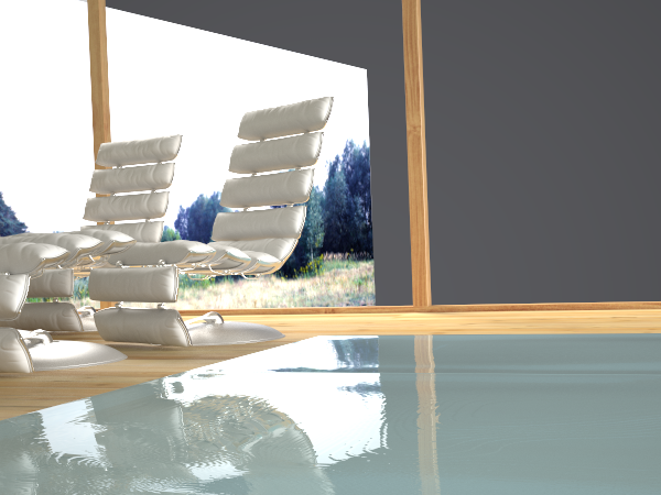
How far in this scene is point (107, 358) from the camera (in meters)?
3.16

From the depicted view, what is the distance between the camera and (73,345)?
319cm

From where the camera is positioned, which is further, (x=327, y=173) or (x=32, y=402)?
(x=327, y=173)

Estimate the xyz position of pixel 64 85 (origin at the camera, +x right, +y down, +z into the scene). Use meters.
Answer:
(-6.11, -3.73, 22.55)

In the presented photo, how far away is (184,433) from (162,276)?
1.65m

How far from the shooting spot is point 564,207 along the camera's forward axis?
477 cm

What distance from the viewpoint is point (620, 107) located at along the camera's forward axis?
468 centimetres

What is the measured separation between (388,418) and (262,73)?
3678 mm

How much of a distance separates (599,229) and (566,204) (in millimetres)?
200

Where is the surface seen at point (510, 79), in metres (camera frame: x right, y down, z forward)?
(0.89, -0.83, 4.86)

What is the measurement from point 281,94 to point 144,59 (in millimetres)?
876

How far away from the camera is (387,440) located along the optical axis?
1693mm

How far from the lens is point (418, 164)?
501 cm

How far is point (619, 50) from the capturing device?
4679mm

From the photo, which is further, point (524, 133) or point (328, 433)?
point (524, 133)

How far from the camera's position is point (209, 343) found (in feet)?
11.9

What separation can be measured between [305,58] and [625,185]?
1.79 meters

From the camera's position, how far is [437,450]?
5.23ft

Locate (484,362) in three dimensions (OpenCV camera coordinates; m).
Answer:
(0.44, 0.33, 2.77)

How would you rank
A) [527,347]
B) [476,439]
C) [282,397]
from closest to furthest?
[476,439]
[282,397]
[527,347]

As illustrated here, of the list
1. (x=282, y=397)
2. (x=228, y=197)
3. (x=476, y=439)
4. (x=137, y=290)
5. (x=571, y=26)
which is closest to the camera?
(x=476, y=439)

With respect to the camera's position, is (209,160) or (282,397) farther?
(209,160)

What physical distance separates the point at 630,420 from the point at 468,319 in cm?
262
